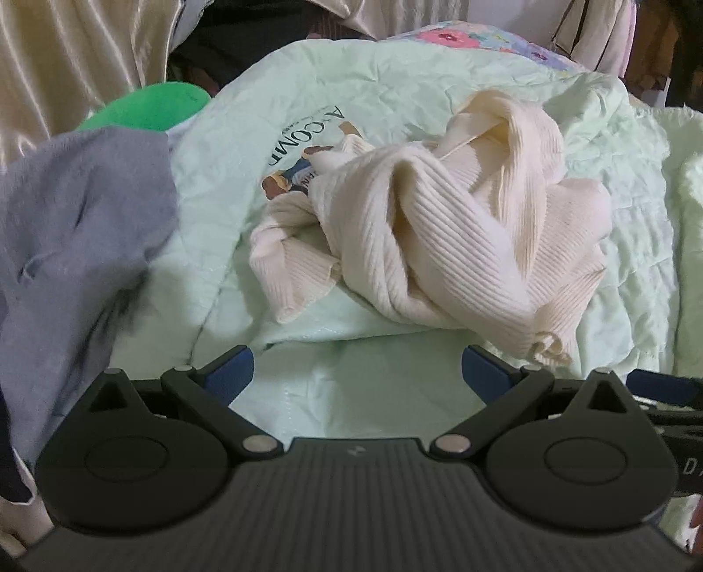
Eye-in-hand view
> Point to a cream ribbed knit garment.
443,229
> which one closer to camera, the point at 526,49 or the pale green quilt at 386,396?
Closer: the pale green quilt at 386,396
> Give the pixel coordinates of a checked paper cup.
There isn't a checked paper cup in this view.
